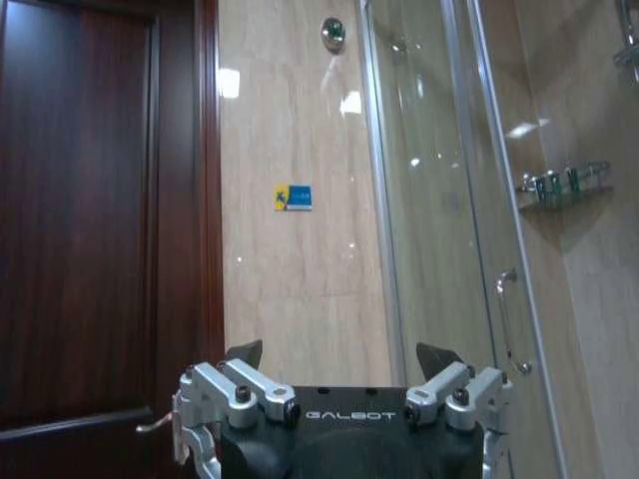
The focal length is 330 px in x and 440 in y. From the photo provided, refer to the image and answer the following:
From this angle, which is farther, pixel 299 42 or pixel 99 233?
pixel 299 42

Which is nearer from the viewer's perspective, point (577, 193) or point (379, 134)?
point (379, 134)

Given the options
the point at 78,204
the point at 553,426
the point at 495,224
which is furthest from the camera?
the point at 78,204

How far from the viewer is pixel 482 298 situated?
71.2 cm

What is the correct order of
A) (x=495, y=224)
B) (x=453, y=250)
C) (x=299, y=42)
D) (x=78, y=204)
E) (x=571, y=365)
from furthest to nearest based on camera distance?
1. (x=571, y=365)
2. (x=299, y=42)
3. (x=78, y=204)
4. (x=453, y=250)
5. (x=495, y=224)

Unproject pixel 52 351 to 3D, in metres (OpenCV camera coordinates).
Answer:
(-0.714, 0.215, 0.841)

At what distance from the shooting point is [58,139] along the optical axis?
0.932 metres

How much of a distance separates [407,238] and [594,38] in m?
0.989

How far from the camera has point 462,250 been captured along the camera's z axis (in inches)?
30.85

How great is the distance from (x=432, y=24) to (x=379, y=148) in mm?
323

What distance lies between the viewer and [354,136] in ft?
3.705

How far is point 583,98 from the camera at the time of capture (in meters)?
1.283

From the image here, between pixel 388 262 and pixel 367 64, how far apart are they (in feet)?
1.819

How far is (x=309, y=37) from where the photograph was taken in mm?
1144

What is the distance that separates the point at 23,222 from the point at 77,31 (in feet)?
1.555

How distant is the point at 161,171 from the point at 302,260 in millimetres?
488

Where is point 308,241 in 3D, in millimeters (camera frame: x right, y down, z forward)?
(-50, -2, 1006)

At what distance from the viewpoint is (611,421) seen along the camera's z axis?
1.172 m

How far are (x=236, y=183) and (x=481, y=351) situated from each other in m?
0.740

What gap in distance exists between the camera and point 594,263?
1244 millimetres

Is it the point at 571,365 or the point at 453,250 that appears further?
the point at 571,365

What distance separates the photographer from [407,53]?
41.93 inches

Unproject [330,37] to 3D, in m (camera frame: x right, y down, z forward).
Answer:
(0.025, -0.557, 1.164)
